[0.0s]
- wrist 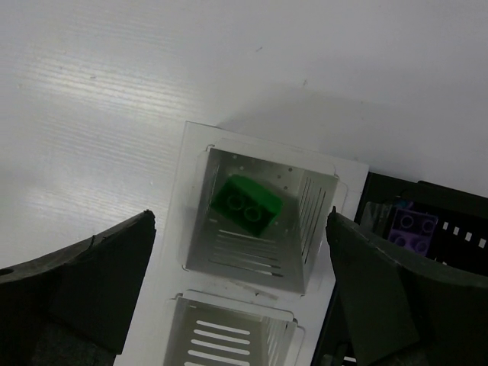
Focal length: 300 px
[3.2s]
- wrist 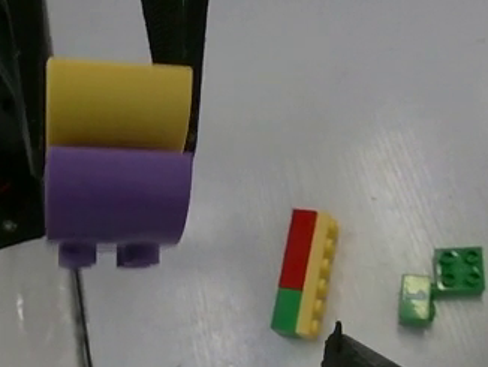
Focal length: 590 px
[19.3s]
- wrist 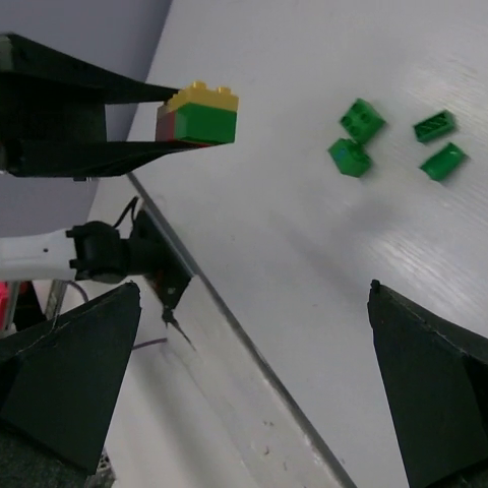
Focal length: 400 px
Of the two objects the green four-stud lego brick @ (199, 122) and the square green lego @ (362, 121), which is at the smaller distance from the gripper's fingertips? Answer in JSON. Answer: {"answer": "green four-stud lego brick"}
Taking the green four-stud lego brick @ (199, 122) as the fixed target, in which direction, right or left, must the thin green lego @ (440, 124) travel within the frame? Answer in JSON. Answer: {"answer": "left"}
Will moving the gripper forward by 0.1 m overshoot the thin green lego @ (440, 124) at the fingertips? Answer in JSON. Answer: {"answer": false}
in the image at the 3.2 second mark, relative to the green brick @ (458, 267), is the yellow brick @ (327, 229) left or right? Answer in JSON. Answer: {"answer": "left"}
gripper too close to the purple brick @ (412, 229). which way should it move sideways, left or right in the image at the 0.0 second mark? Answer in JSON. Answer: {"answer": "left"}
